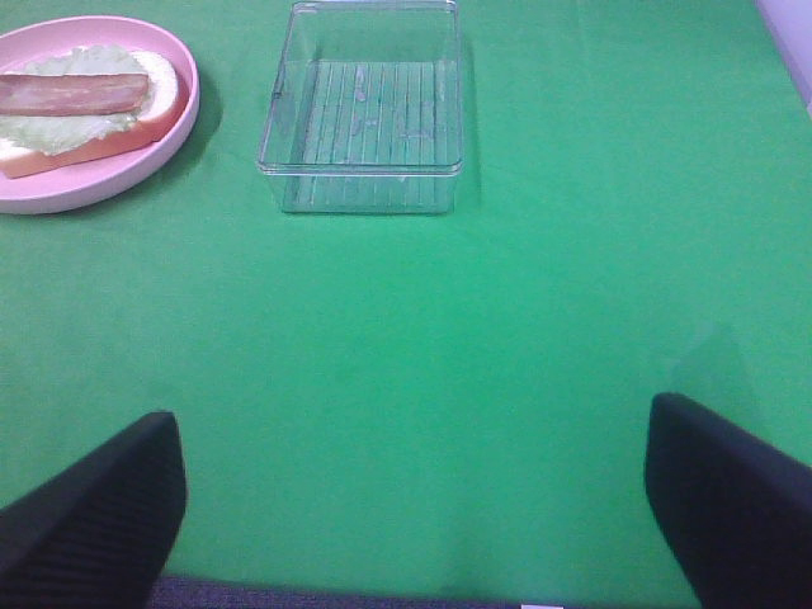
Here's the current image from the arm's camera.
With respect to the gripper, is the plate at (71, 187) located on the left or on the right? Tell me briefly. Left, no doubt.
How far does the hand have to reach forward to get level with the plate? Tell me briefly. Approx. 32.2 cm.
